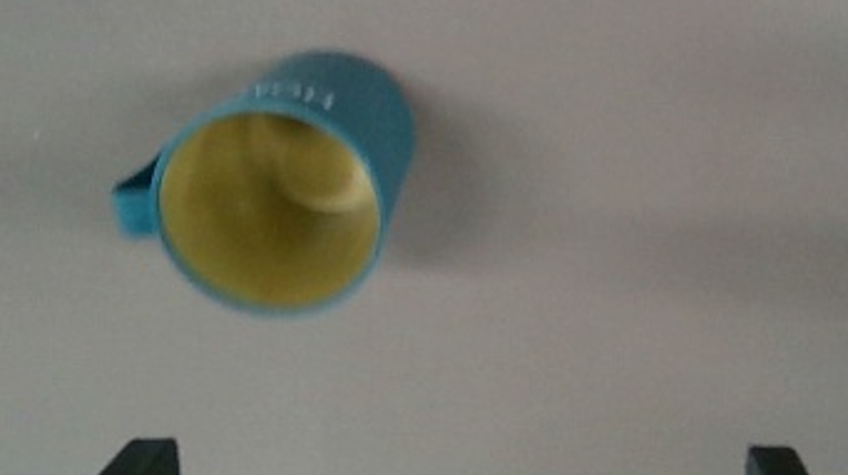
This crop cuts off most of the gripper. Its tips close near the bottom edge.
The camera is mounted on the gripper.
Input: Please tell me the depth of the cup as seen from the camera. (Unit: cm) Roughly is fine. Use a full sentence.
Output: Relative to the camera, the cup sits at a depth of 41 centimeters.
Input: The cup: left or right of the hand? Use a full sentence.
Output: Measured against the claw, the cup lies left.
